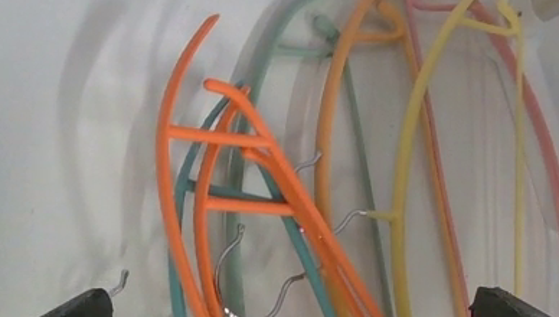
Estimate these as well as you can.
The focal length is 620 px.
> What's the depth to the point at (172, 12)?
15.1 inches
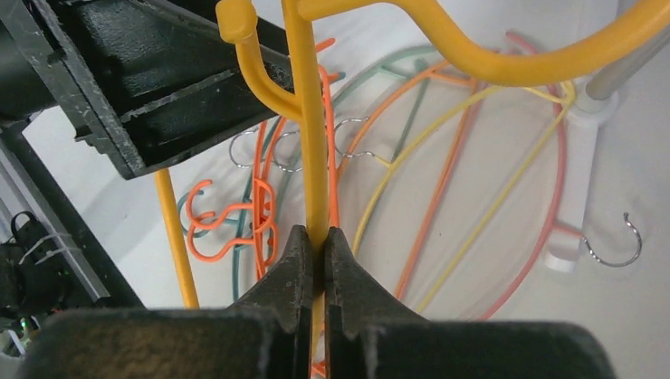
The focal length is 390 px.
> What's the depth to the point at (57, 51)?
5.1 inches
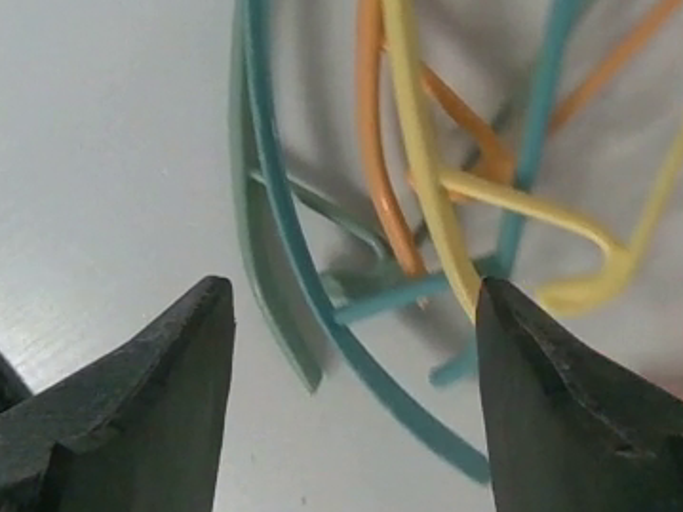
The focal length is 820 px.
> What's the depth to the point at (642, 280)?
10.3 inches
